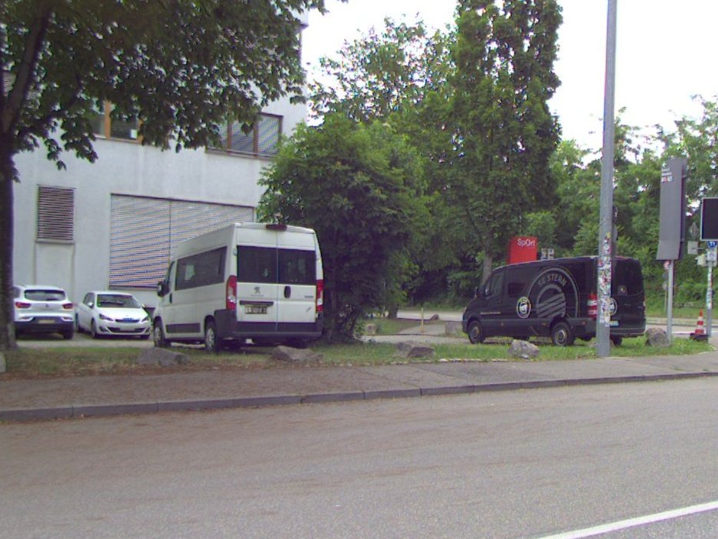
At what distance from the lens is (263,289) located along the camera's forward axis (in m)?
14.4

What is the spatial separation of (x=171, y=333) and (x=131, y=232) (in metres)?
12.6

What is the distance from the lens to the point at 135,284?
28973 millimetres

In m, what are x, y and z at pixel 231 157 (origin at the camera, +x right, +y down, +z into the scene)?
(-5.18, -4.39, 31.11)

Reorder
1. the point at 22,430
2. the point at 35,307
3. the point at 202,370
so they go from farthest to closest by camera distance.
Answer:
the point at 35,307 > the point at 202,370 > the point at 22,430

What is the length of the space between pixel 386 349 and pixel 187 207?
17.4 m

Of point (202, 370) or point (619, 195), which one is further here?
point (619, 195)

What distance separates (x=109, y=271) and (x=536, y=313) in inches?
652

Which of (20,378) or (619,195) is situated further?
(619,195)

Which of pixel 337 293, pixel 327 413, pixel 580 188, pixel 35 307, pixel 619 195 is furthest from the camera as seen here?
pixel 580 188

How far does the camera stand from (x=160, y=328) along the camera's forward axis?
17.2 metres

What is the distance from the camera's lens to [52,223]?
2759cm

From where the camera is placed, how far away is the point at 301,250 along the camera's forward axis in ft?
48.8

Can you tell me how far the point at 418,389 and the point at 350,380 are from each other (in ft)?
3.46

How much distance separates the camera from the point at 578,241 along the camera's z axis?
5505 cm

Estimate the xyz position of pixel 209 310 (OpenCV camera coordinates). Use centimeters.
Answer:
(-287, 76, 1454)

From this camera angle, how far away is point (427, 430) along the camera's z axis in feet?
26.7

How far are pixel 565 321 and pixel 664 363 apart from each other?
440 cm

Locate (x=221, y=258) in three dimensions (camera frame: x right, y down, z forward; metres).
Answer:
(-2.56, -0.19, 14.07)

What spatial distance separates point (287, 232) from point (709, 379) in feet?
26.8

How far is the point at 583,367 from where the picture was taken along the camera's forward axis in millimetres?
13795

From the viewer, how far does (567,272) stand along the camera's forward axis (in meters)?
19.2

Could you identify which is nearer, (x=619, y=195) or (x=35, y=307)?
(x=35, y=307)
